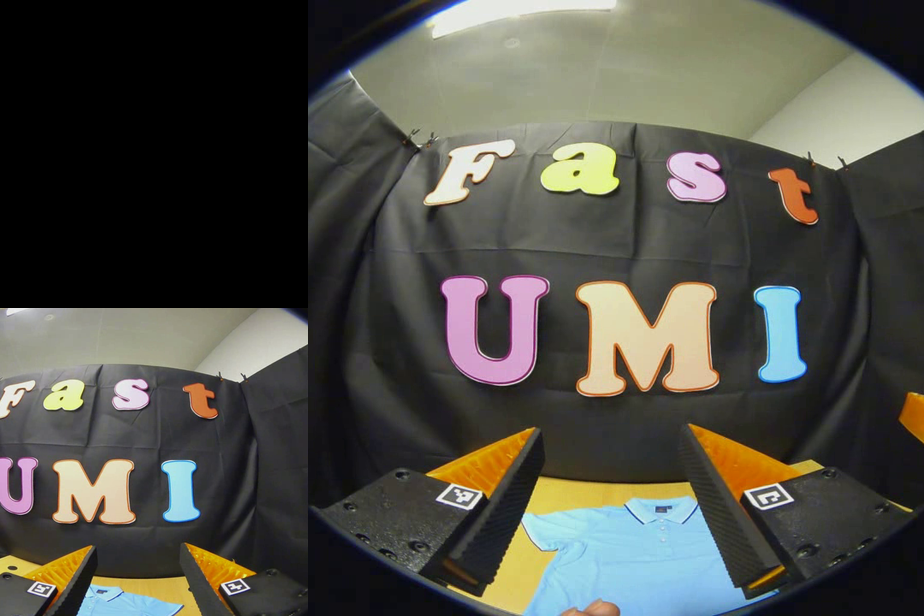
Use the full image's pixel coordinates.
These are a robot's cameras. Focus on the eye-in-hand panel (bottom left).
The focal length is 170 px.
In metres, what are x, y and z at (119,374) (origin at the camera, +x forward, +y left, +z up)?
(0.873, 0.193, 0.604)

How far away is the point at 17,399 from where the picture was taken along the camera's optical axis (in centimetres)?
62.4

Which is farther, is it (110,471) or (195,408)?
(195,408)

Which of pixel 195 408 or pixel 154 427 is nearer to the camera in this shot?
pixel 154 427

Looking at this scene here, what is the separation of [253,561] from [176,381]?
1.345 metres

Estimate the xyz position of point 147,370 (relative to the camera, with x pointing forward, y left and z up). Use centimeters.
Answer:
(93.6, 2.8, 67.4)

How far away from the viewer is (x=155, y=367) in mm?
963

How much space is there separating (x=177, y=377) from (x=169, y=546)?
1123 millimetres

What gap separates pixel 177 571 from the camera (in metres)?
0.640

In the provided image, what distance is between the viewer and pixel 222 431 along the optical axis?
2.981 feet

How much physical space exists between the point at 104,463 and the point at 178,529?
0.469 meters

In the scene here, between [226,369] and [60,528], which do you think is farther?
[226,369]

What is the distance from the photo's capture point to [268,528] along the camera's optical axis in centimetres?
68.3

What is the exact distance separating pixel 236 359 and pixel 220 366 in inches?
12.43

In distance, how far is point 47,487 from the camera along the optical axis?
1.939ft

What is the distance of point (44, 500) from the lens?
0.575m

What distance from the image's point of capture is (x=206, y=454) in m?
0.833
